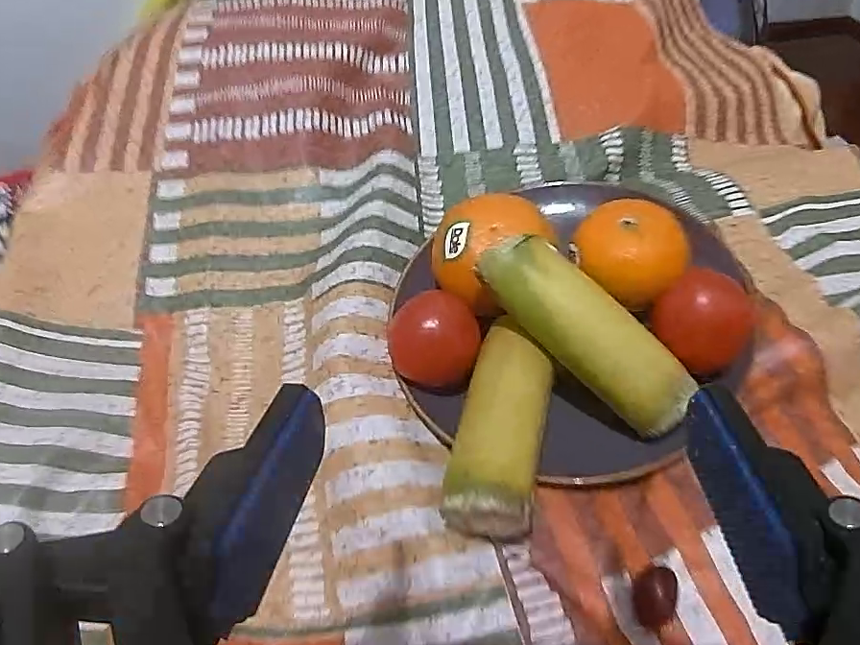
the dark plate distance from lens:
10 inches
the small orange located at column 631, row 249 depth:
12 inches
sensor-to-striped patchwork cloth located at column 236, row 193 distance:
14 inches
